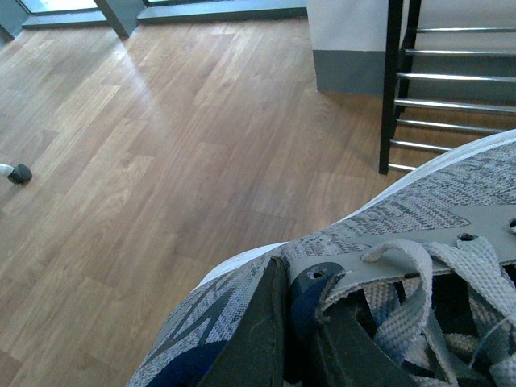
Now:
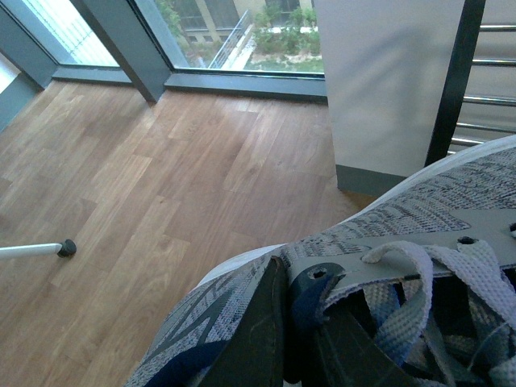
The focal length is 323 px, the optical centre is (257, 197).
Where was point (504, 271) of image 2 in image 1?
on the gripper
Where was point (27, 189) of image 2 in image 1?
hidden
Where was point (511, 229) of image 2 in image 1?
on the gripper
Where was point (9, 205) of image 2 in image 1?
out of view
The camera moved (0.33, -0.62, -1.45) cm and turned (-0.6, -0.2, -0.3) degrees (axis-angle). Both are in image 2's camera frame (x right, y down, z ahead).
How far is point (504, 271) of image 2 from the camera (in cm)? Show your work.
Match in image 1: it moves with the camera, so can't triangulate
Depth by eye: about 7.4 cm
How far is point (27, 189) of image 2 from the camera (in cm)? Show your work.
Match in image 1: hidden, so can't triangulate
Depth by eye: about 130.4 cm
